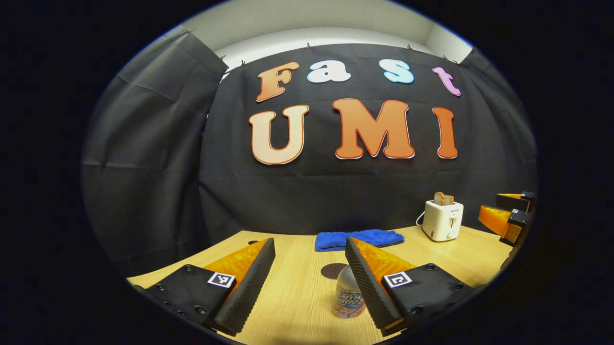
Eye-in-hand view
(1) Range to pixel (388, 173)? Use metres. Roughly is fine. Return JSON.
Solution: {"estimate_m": 0.59}
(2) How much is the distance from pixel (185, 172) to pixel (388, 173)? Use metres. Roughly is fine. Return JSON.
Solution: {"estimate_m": 0.96}
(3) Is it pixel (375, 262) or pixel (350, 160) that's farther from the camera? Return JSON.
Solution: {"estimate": "pixel (350, 160)"}
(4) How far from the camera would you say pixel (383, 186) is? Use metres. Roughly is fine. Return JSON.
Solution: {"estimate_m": 0.60}
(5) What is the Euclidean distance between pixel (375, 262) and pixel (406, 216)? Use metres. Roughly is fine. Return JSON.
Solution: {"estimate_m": 0.66}
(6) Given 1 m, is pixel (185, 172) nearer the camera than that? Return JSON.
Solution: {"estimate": true}
